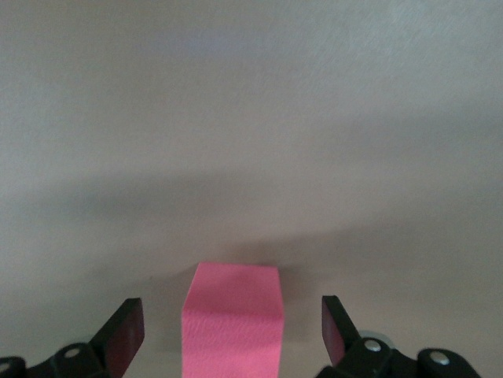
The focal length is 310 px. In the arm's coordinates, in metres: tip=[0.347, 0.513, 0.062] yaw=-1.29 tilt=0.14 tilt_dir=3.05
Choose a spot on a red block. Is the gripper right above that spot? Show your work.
Red block: at (233, 319)
Where the gripper would land: (242, 249)
Error right in the image ~ 0.000 m
Error up in the image ~ -0.011 m
Image right, in the arm's axes = (cos(yaw), sin(yaw)) = (cos(-1.29), sin(-1.29)) = (0.277, -0.961)
Image up, in the arm's axes = (-sin(yaw), cos(yaw)) = (0.961, 0.277)
Move = error right * image right + error up * image up = 0.000 * (0.277, -0.961) + (-0.011) * (0.961, 0.277) = (-0.011, -0.003) m
New position = tip + move = (0.347, 0.513) + (-0.011, -0.003) = (0.336, 0.510) m
Distance to move = sqrt((-0.011)**2 + (-0.003)**2) = 0.011 m
Lined up (within 0.02 m)? 0.011 < 0.02, so yes
